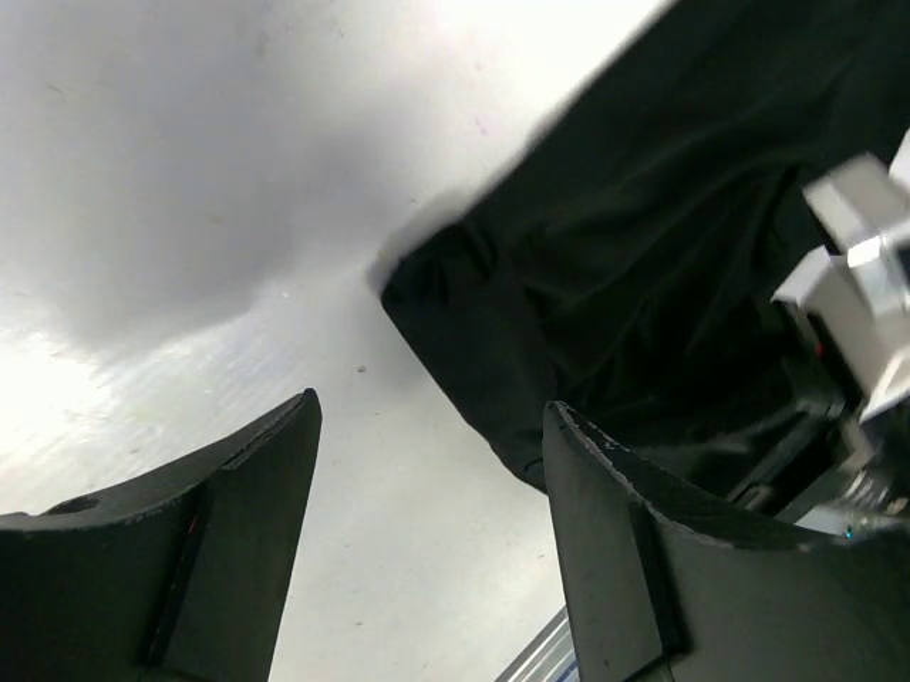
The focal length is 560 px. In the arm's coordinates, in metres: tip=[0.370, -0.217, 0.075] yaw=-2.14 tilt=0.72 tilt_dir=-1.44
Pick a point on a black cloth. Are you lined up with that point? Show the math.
Black cloth: pixel (599, 284)
Spot straight below the gripper: (337, 329)
Gap right in the image: about 0.122 m
Gap up in the image: about -0.004 m
Image right, in the arm's axes = (cos(yaw), sin(yaw)) = (cos(-2.14), sin(-2.14)) = (-0.539, -0.842)
Image up, in the arm's axes = (-sin(yaw), cos(yaw)) = (0.842, -0.539)
Move = gap right * image right + gap up * image up = 0.122 * (-0.539, -0.842) + (-0.004) * (0.842, -0.539) = (-0.069, -0.101) m
Goal = tip + move = (0.370, -0.217) + (-0.069, -0.101) = (0.301, -0.318) m
Distance to move = sqrt((-0.069)^2 + (-0.101)^2) = 0.122 m
Lined up (within 0.02 m)? 0.122 >= 0.02, so no
